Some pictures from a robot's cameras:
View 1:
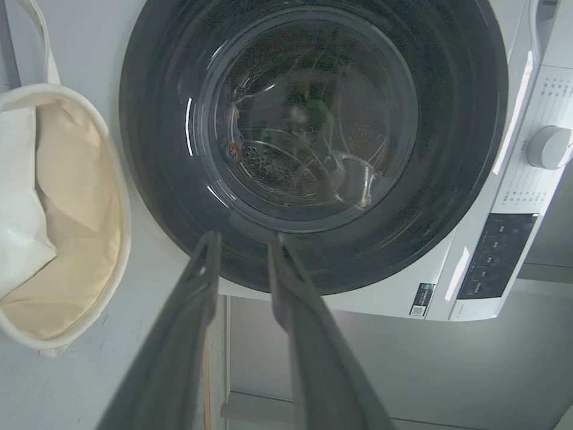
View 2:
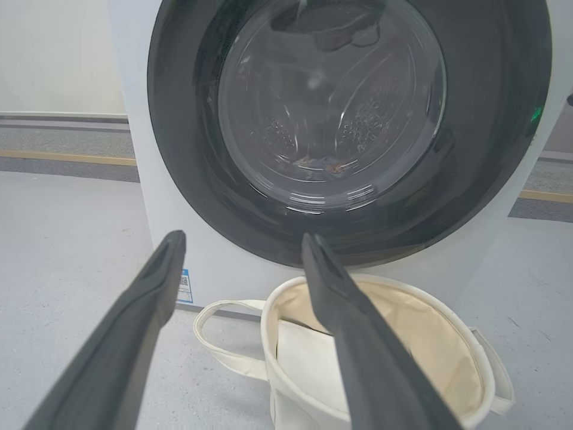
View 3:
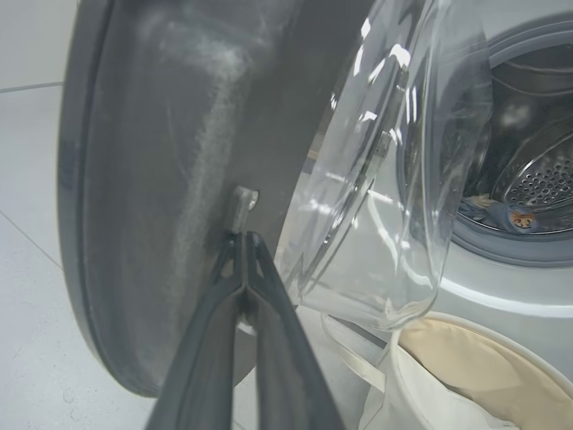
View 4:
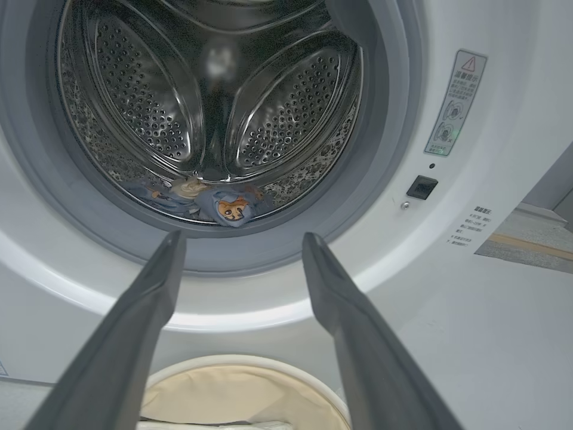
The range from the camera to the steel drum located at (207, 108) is 55 cm.
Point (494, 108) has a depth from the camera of 25 cm.
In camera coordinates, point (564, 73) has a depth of 23 cm.
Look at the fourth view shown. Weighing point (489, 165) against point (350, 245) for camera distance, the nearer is point (489, 165).
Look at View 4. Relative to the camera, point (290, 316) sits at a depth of 38 cm.
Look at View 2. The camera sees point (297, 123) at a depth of 47 cm.
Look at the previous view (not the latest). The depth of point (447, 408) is 54 cm.
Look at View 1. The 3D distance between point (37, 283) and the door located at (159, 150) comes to 28 cm.
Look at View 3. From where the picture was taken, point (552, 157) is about 68 cm away.
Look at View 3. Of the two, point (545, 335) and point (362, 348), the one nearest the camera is point (545, 335).
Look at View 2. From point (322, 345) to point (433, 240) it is 27 cm.
